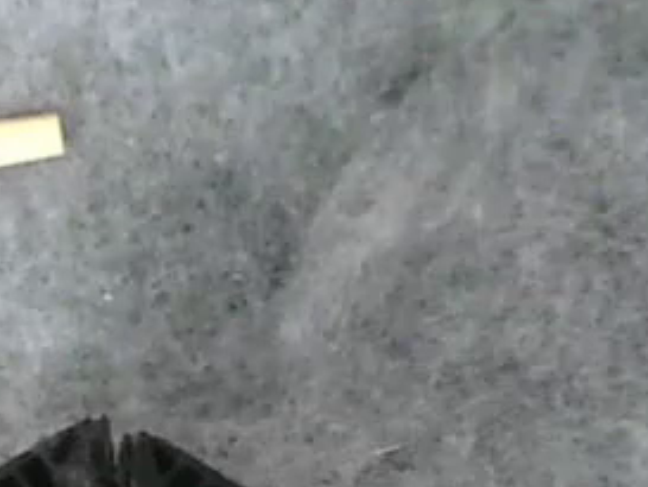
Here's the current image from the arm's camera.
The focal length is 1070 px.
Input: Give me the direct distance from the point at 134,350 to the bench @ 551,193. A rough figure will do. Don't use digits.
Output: two inches
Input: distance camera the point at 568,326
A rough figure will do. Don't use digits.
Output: five inches
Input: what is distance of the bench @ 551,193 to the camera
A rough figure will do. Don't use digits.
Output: five inches
